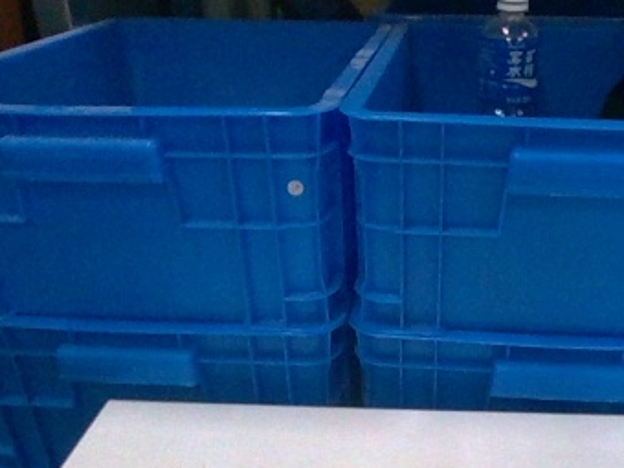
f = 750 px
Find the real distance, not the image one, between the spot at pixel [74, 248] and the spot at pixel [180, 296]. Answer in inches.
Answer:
3.0 inches
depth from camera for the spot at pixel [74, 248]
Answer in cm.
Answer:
53.9 centimetres
